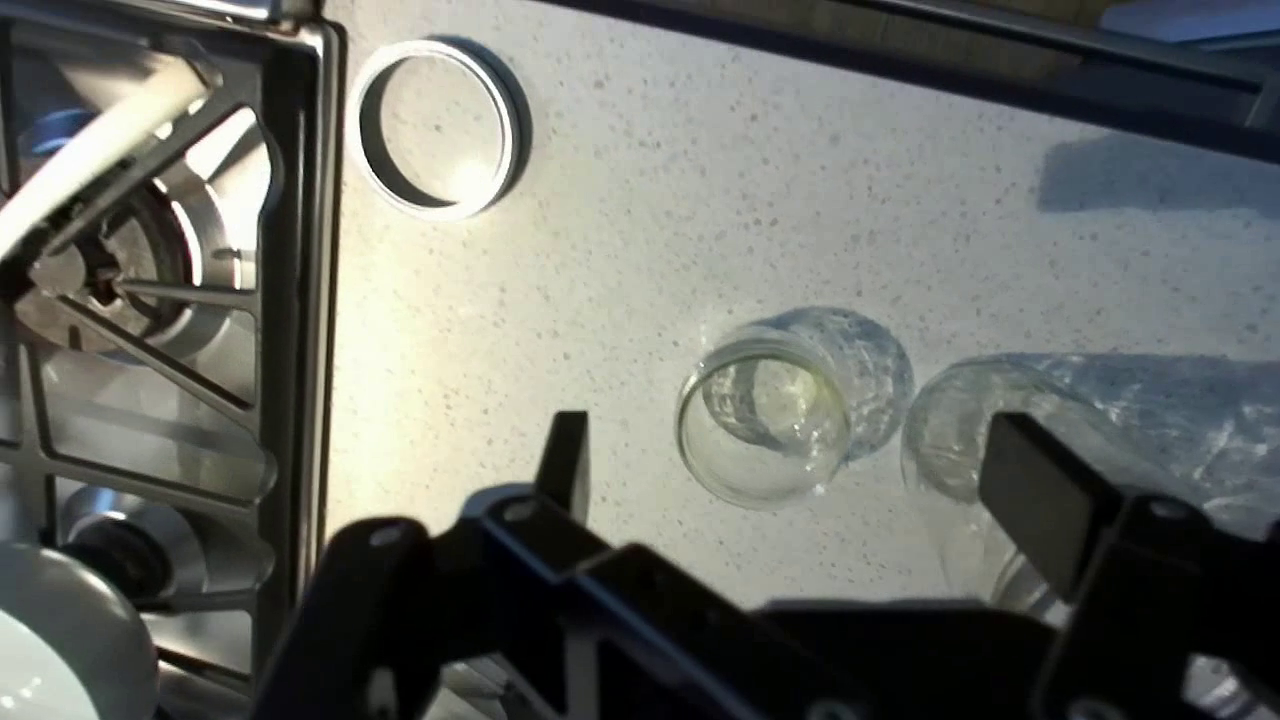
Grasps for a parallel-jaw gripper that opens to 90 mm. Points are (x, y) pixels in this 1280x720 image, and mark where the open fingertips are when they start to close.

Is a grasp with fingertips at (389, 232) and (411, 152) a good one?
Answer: Yes

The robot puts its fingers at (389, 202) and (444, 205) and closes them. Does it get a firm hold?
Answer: No

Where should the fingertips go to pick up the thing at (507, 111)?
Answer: [[418, 16], [430, 82]]

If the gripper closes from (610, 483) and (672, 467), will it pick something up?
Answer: No

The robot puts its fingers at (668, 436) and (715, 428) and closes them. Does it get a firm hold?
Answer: Yes

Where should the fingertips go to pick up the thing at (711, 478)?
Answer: [[663, 433], [721, 428]]

